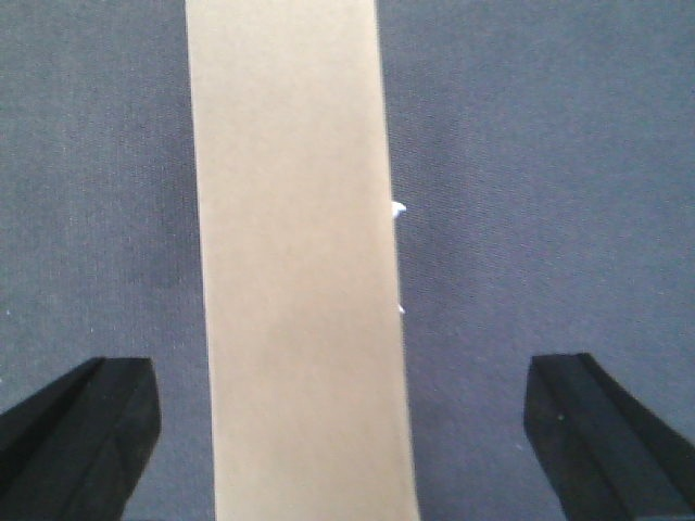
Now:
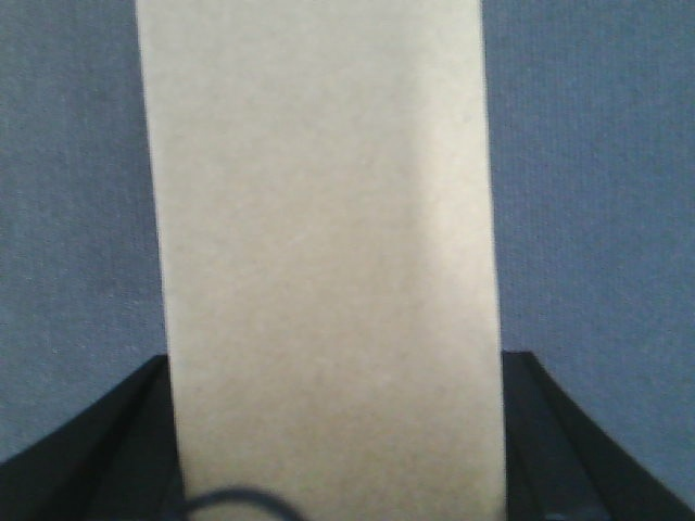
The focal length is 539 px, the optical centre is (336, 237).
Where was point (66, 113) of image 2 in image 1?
[111, 141]
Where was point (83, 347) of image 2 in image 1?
[114, 327]
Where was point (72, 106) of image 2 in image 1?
[115, 137]
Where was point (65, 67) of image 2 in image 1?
[111, 107]
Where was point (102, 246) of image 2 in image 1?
[134, 245]
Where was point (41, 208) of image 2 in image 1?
[87, 215]
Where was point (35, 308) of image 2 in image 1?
[78, 294]
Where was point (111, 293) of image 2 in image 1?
[139, 282]
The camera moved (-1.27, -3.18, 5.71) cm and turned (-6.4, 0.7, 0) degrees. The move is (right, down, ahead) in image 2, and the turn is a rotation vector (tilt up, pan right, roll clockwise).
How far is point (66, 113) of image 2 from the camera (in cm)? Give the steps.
Same point in image 1: (111, 141)
Lens distortion: small
With the camera's turn undone = (111, 141) rotated by (6.4, -0.7, 0) degrees = (97, 77)
Parallax in y = 77 - 113 = -36 px
Pixels from centre = 77 - 237 = -160 px
Depth = (focal length · move down - pixels from centre · move ahead) / parallax = (539 · (-3.18) - (-160) · 5.71) / (-36) = (-1714.02 - (-913.6)) / (-36) = -800.42 / (-36) = 22.2 cm
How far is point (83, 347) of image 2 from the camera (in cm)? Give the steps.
Same point in image 1: (114, 327)
Lens distortion: small
With the camera's turn undone = (114, 327) rotated by (6.4, -0.7, 0) degrees = (109, 266)
Parallax in y = 266 - 347 = -81 px
Pixels from centre = 266 - 237 = 29 px
Depth = (focal length · move down - pixels from centre · move ahead) / parallax = (539 · (-3.18) - 29 · 5.71) / (-81) = (-1714.02 - 165.59) / (-81) = -1879.61 / (-81) = 23.2 cm
